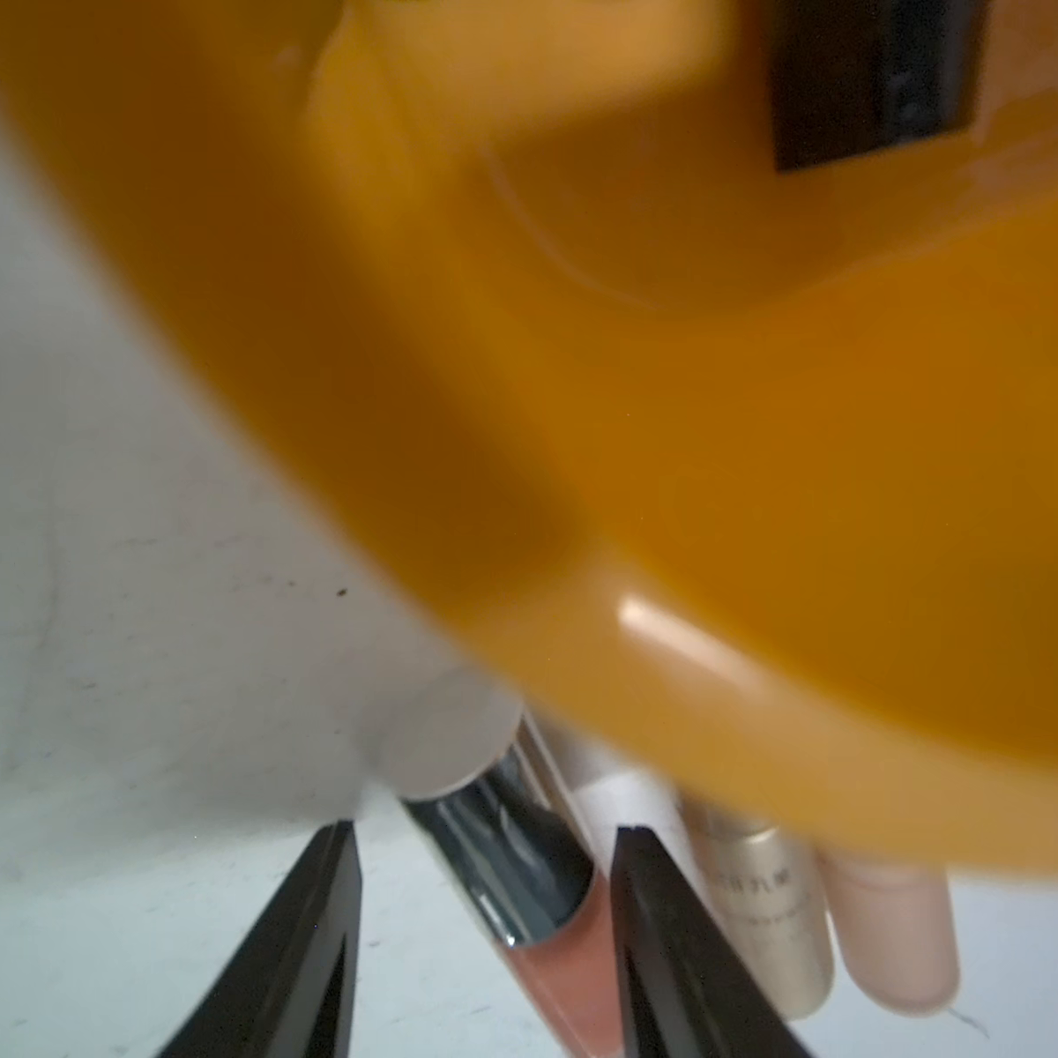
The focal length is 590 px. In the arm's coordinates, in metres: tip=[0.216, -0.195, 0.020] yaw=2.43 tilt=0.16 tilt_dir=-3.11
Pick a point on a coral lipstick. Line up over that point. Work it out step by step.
Coral lipstick: at (532, 881)
Spot straight below the gripper: (507, 857)
Error right in the image ≈ 0.003 m
Error up in the image ≈ 0.009 m (measured parallel to the ground, though from here the point appears below the landing spot)
Image right, in the arm's axes = (cos(yaw), sin(yaw)) = (cos(2.43), sin(2.43)) = (-0.757, 0.653)
Image up, in the arm's axes = (-sin(yaw), cos(yaw)) = (-0.653, -0.757)
Move = error right × image right + error up × image up = 0.003 × (-0.757, 0.653) + 0.009 × (-0.653, -0.757) = (-0.008, -0.005) m
Target = tip + move = (0.216, -0.195) + (-0.008, -0.005) = (0.208, -0.200) m
Length of the move = √((-0.008)² + (-0.005)²) = 0.009 m
Lined up before the move (within 0.02 m)? 0.009 < 0.02, so yes
